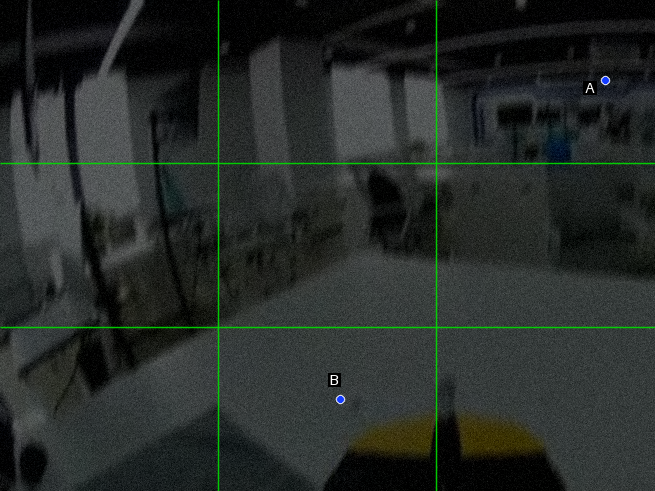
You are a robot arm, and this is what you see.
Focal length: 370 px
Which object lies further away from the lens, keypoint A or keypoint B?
keypoint A
